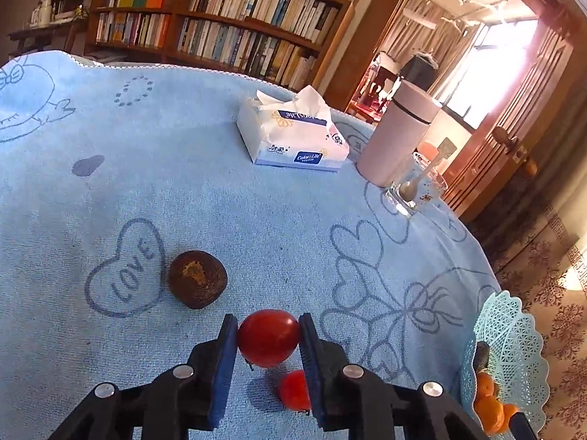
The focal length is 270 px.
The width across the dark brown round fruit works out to 3.7 cm.
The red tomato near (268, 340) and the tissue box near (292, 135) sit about 23.2 cm from each other.
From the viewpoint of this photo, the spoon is 33.4 cm away.
